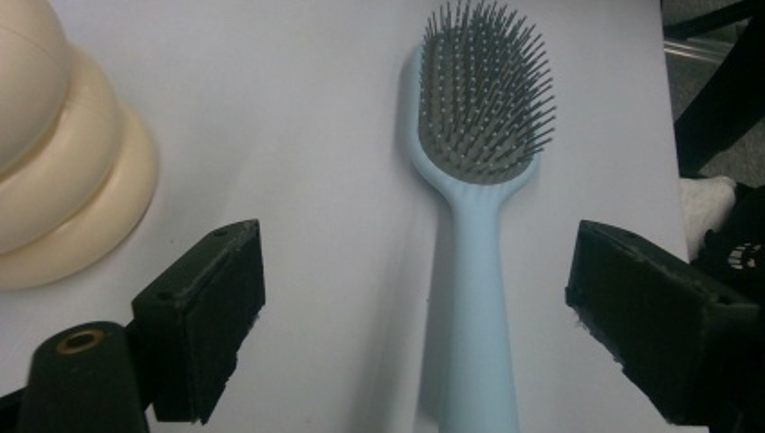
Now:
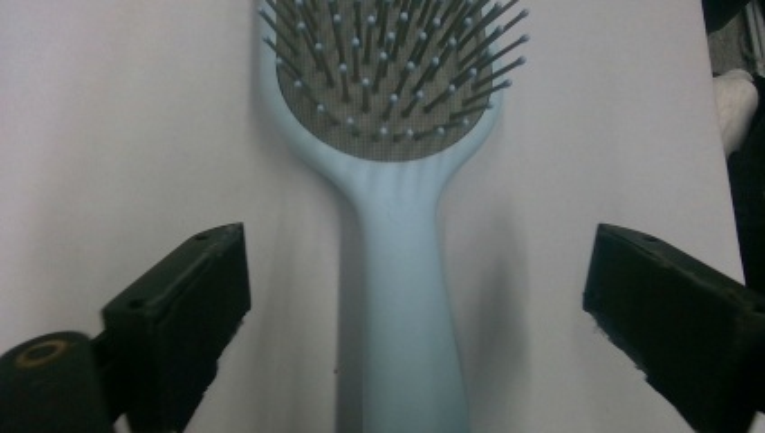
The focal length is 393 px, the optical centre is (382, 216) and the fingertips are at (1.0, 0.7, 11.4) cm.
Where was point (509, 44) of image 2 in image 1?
[545, 130]
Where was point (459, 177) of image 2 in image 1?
[511, 203]
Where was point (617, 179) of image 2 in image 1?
[611, 218]
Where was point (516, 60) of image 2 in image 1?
[548, 138]
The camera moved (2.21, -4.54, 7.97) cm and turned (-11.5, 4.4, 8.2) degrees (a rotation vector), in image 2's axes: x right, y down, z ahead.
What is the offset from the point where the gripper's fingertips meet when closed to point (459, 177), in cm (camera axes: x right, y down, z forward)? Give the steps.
Same point in image 1: (511, 203)
Lens distortion: small
Corrected for the turn = (511, 203) rotated by (11.5, -4.4, -8.2) degrees = (473, 107)
Disparity in y = 107 − 177 = -70 px
Pixels from centre = 107 − 216 = -109 px
Depth = (focal length × move down − pixels from centre × move ahead) / disparity = (393 × (-4.54) − (-109) × 7.97) / (-70) = (-1784.22 − (-868.73)) / (-70) = -915.49 / (-70) = 13.1 cm
Right of the camera = (x − centre x) × depth / focal length = (459 − 382) × 13.1 / 393 = 2.6 cm
Down from the camera = (y − centre y) × depth / focal length = (177 − 216) × 13.1 / 393 = -1.3 cm
Offset = (right, down, depth) − fingertips = (2.6, -1.3, 13.1) − (1.0, 0.7, 11.4) = (1.6, -2.0, 1.7) cm
If I closed now, would that point be between the fingertips? no
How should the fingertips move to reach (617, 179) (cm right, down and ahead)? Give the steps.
Same point in image 1: (611, 218)
Lens distortion: small
Corrected for the turn = (611, 218) rotated by (11.5, -4.4, -8.2) degrees = (570, 109)
Disparity in y = 109 − 179 = -70 px
Pixels from centre = 109 − 216 = -107 px
Depth = (focal length × move down − pixels from centre × move ahead) / disparity = (393 × (-4.54) − (-107) × 7.97) / (-70) = (-1784.22 − (-852.79)) / (-70) = -931.43 / (-70) = 13.3 cm
Right of the camera = (x − centre x) × depth / focal length = (617 − 382) × 13.3 / 393 = 8.0 cm
Down from the camera = (y − centre y) × depth / focal length = (179 − 216) × 13.3 / 393 = -1.3 cm
Offset = (right, down, depth) − fingertips = (8.0, -1.3, 13.3) − (1.0, 0.7, 11.4) = (7.0, -2.0, 1.9) cm
If I closed now, would that point be between the fingertips? no
